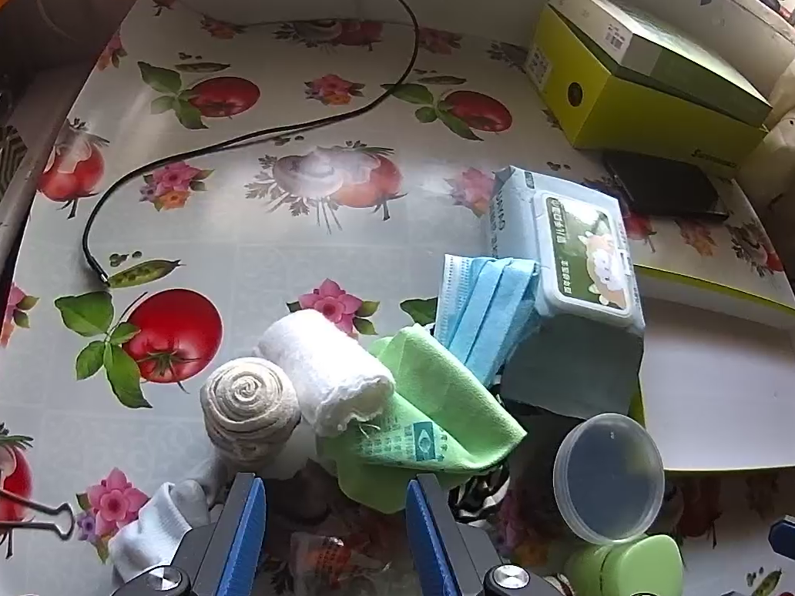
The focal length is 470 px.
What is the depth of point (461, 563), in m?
0.083
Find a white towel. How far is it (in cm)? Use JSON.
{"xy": [340, 383], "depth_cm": 21.4}
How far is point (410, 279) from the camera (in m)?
0.320
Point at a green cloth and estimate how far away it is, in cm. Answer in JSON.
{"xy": [443, 426], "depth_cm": 21.4}
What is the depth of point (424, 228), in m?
0.336
